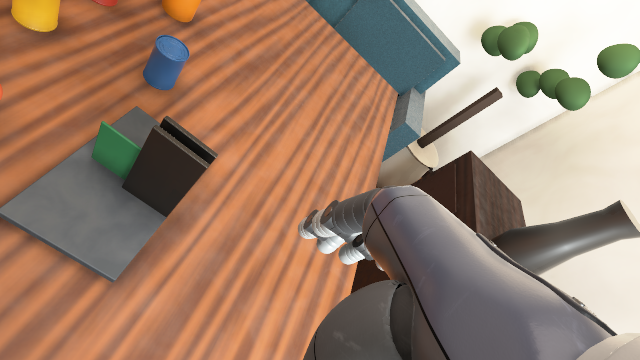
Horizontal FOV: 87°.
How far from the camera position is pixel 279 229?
684 millimetres

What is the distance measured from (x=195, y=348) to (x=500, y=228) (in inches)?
50.27

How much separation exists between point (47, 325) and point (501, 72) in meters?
2.477

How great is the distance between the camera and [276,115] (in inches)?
33.12

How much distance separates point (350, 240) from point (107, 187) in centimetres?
44.1

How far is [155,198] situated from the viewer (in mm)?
509

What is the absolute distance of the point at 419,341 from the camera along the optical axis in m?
0.080

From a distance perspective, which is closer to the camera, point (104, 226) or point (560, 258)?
point (104, 226)

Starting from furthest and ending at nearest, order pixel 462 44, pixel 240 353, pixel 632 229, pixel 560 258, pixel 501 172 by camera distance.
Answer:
pixel 501 172 > pixel 462 44 > pixel 560 258 > pixel 632 229 > pixel 240 353

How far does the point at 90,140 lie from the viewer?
0.520 metres

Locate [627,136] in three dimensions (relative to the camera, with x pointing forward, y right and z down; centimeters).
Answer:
(176.2, 159.3, -22.5)

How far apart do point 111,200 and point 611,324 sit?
171.7 cm

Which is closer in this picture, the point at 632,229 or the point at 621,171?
the point at 632,229

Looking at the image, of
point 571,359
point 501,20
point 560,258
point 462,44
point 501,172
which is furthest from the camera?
point 501,172

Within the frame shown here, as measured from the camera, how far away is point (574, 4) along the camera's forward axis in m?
1.856

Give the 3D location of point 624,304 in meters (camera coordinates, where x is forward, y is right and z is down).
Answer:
(1.312, 1.175, 0.480)

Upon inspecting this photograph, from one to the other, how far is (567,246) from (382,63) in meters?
1.341

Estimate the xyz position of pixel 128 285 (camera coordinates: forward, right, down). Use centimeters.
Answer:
(47.6, -26.8, 14.8)

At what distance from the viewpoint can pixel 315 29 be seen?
118.2 cm

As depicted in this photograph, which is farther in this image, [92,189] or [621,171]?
[621,171]

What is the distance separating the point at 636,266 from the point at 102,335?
1808mm

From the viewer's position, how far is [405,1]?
1786mm

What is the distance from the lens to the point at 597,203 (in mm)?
1656
